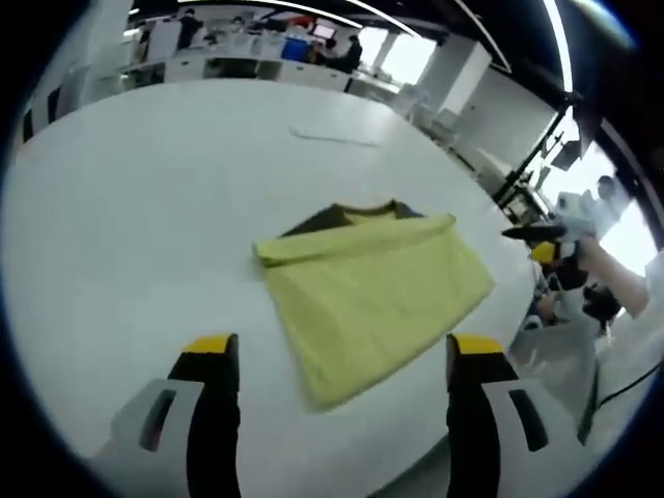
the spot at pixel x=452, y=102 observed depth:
320.1 cm
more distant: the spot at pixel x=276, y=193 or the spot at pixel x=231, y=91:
The spot at pixel x=231, y=91
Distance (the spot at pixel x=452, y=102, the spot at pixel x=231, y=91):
430.0 cm
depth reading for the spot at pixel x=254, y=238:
24.1 cm
